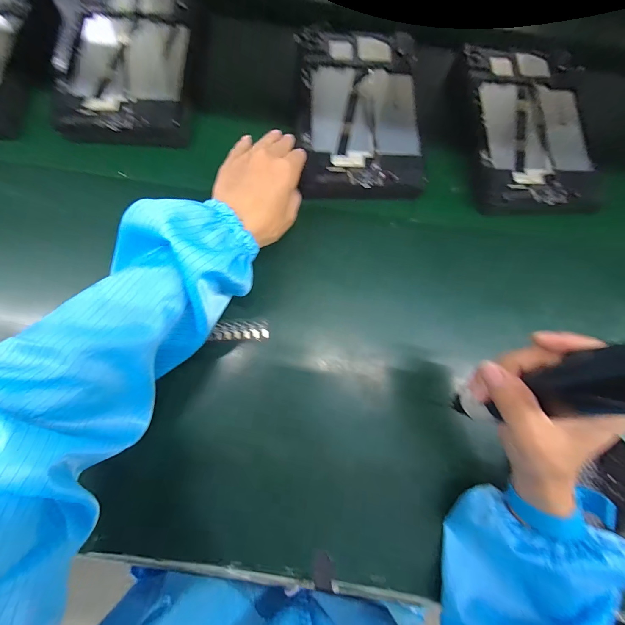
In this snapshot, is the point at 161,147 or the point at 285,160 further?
the point at 161,147

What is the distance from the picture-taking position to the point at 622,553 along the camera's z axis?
198 mm

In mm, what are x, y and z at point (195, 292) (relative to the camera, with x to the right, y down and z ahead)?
(-88, -15, 220)

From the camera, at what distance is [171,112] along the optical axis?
1.171ft

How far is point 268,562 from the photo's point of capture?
32.2 cm

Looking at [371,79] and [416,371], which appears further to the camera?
[371,79]

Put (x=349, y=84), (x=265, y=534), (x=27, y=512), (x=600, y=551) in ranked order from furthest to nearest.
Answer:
1. (x=349, y=84)
2. (x=265, y=534)
3. (x=600, y=551)
4. (x=27, y=512)

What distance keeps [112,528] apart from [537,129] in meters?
0.66

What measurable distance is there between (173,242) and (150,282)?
0.137 feet

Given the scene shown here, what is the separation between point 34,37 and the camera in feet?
1.26

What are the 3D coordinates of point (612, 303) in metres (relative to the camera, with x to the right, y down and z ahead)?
(0.348, -0.010, 0.338)

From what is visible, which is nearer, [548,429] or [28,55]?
[548,429]

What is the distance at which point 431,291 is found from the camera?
1.123 feet

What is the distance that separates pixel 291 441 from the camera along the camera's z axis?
0.36 meters

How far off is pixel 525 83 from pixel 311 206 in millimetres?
337

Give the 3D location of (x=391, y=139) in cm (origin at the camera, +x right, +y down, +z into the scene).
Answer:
(9.6, -20.8, 35.1)

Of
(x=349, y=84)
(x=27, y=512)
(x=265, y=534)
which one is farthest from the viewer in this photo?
(x=349, y=84)

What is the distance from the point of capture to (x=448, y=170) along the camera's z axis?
366 mm

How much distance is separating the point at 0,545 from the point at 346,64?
21.28 inches

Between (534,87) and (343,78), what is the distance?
9.85 inches

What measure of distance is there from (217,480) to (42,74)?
57.0 centimetres

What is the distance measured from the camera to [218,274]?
226mm

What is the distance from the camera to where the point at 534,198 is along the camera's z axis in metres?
0.35
